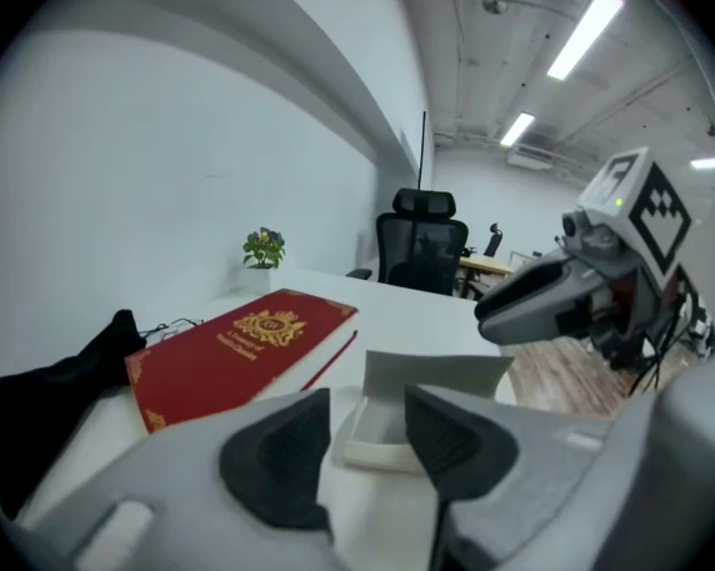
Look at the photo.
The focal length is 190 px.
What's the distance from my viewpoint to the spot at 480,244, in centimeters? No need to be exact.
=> 346
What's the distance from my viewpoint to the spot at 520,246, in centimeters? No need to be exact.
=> 317
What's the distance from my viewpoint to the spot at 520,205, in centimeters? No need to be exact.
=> 302
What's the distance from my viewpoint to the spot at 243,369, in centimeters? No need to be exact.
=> 15
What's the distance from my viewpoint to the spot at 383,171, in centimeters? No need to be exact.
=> 124
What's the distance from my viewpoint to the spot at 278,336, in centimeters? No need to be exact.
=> 20
